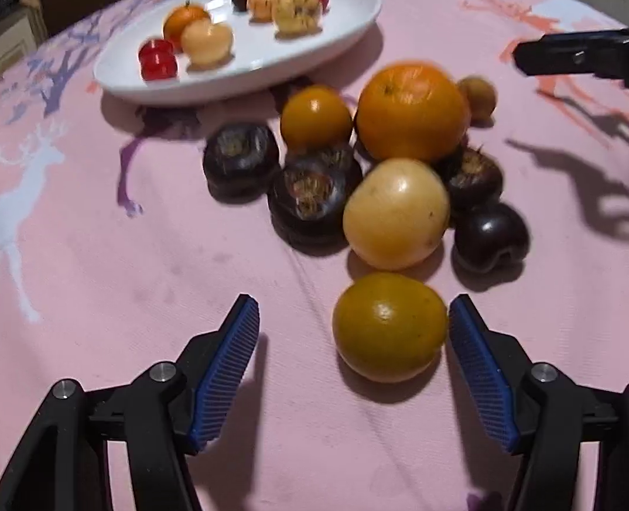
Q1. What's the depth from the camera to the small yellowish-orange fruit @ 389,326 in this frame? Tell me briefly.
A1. Estimated at 10.2 cm.

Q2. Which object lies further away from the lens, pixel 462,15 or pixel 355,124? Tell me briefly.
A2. Pixel 462,15.

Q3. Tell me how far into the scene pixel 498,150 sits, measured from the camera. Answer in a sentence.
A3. It's about 17.5 cm away.

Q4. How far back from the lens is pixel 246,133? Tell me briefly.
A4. 17.4 cm from the camera.

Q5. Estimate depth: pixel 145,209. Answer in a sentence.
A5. It's 18.4 cm away.

